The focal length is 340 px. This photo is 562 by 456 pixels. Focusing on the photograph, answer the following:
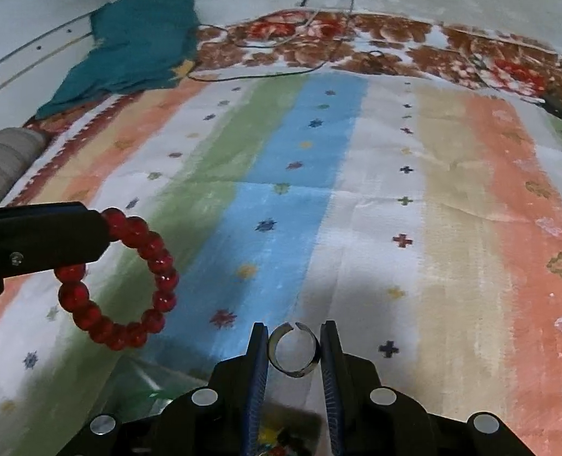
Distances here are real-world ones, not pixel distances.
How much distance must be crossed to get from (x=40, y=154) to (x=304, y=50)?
0.67m

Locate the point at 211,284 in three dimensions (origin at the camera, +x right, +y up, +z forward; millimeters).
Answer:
(-65, -52, 307)

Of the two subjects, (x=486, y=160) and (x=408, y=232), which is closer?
(x=408, y=232)

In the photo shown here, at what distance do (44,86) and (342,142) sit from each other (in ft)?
3.28

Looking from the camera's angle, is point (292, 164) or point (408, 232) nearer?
point (408, 232)

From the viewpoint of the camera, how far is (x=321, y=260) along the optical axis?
311 mm

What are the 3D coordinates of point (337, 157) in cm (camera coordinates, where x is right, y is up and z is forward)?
(7.3, 9.2, 42.8)

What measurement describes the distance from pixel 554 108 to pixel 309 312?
2.299 ft

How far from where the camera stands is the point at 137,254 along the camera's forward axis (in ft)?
1.12

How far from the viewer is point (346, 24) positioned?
0.81 metres

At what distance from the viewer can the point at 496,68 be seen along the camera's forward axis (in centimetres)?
61.5

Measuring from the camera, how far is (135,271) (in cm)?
32.4

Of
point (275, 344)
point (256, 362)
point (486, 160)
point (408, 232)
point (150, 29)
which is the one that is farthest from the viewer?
point (150, 29)

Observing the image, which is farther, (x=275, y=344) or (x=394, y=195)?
(x=394, y=195)

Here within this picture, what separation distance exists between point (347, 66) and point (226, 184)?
1.518ft

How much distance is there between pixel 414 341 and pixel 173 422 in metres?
0.22

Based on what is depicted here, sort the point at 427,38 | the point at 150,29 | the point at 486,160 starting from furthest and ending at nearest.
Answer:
the point at 150,29 → the point at 427,38 → the point at 486,160

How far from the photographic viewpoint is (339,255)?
1.022 feet

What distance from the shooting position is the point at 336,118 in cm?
50.7

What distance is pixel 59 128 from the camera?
0.67m

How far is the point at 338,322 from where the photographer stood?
26.3 centimetres

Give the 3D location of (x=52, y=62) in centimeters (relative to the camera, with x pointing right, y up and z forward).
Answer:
(-76.9, 57.0, 83.3)

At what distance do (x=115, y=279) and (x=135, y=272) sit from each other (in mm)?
24
